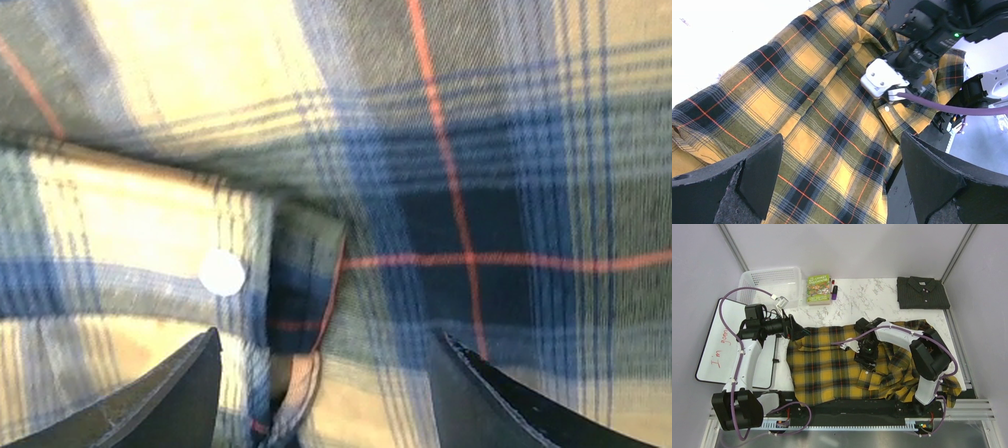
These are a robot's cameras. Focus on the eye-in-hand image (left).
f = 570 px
axial distance tip to the yellow plaid shirt at [524, 136]	1.7 centimetres.
fingertips to the small white button at [222, 272]	3.4 centimetres.
the yellow plaid shirt at [524, 136] left-right offset	Right 4.3 centimetres.
the cuff at [86, 253] left or right of hand	Left.
